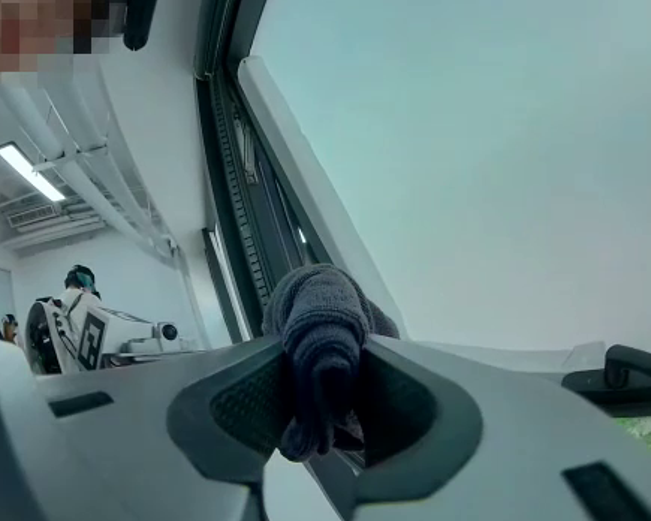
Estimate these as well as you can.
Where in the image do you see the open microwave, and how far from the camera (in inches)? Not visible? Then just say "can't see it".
can't see it
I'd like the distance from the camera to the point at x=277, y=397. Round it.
~4 inches
